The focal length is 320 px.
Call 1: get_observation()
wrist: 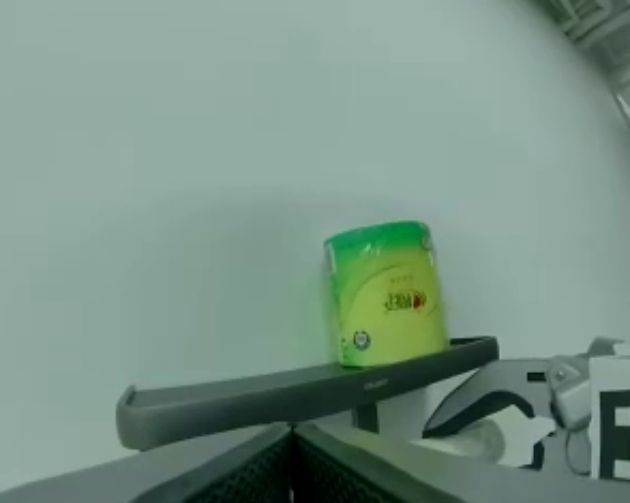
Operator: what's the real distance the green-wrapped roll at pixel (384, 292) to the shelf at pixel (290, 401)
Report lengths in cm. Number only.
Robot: 10.6
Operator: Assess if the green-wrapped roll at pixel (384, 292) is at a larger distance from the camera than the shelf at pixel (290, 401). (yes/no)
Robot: Yes
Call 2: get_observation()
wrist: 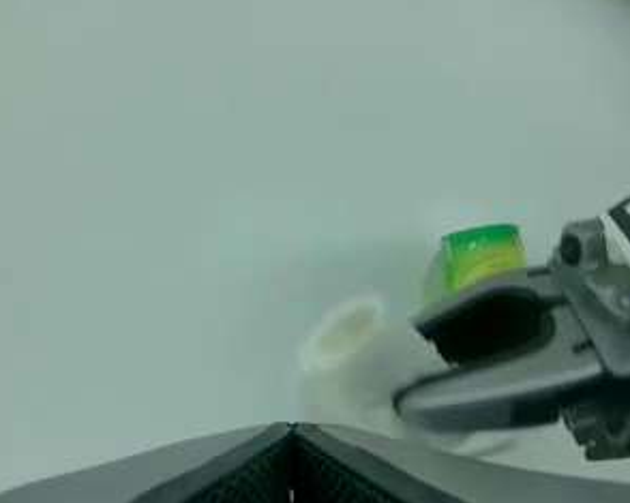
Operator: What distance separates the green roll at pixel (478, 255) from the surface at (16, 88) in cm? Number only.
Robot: 64.9
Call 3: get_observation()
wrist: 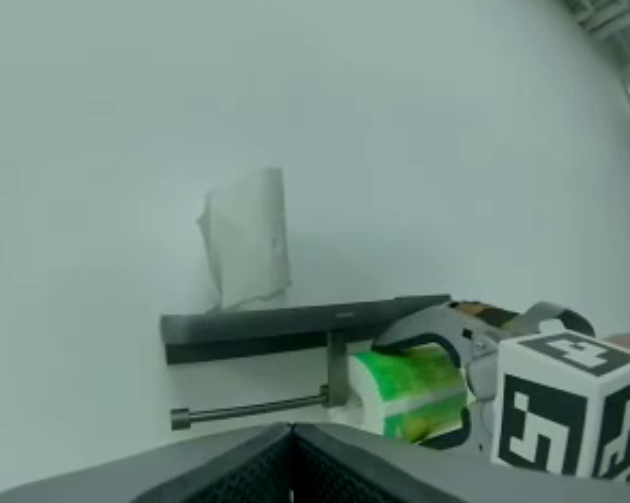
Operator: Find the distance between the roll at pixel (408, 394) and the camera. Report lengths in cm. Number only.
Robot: 24.5
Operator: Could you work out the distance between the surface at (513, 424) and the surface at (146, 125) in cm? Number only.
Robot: 39.5
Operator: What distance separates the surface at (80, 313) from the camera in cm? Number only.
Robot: 25.1
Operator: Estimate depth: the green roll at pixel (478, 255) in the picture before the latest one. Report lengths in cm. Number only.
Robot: 32.7
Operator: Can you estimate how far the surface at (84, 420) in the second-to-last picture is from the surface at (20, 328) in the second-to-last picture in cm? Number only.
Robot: 13.1
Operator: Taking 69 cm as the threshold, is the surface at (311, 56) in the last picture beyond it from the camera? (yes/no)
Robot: No
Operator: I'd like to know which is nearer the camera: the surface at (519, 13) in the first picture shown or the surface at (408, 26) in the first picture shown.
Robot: surface at (408, 26) in the first picture shown
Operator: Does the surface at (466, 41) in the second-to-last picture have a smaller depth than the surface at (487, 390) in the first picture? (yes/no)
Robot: No
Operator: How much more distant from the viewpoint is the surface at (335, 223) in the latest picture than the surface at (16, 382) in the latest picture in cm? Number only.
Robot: 17.7
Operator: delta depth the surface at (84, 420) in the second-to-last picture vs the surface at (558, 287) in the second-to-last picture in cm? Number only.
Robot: 11.2
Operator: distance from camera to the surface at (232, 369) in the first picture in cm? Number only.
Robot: 24.0
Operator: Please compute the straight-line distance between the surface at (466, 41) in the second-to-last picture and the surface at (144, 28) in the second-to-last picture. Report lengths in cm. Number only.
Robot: 53.2
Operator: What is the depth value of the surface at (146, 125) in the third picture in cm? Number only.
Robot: 30.4
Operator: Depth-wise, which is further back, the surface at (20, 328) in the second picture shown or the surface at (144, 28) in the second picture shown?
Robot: surface at (144, 28) in the second picture shown
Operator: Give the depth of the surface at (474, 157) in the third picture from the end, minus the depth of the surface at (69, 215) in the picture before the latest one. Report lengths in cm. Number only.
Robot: 15.5
